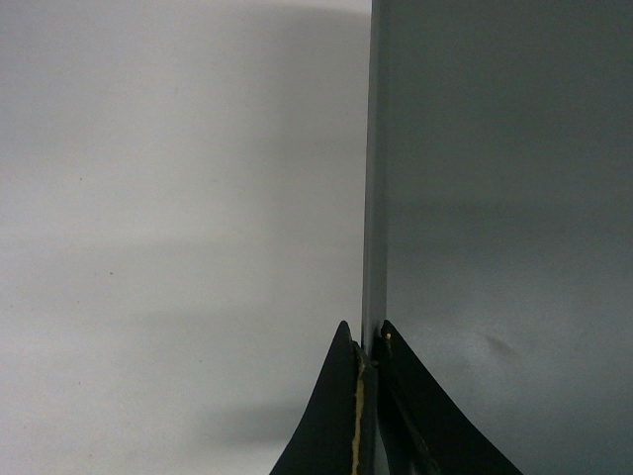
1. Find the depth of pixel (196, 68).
Depth: 22.7 cm.
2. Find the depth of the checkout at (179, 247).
Depth: 19.9 cm.
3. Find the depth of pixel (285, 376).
Depth: 18.8 cm.
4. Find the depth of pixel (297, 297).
Depth: 19.9 cm.
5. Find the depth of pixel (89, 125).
Depth: 21.1 cm.
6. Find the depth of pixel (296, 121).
Depth: 22.4 cm.
